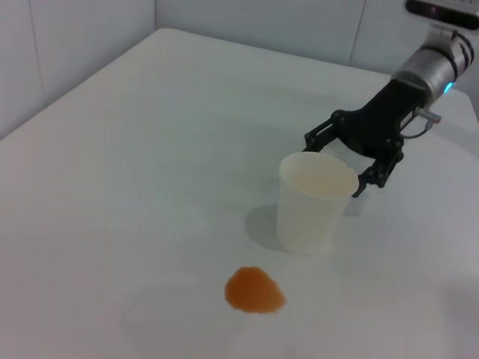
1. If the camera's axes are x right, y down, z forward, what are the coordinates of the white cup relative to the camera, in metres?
(0.081, 0.004, 0.442)
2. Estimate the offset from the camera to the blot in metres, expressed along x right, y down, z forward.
(0.015, 0.096, 0.395)
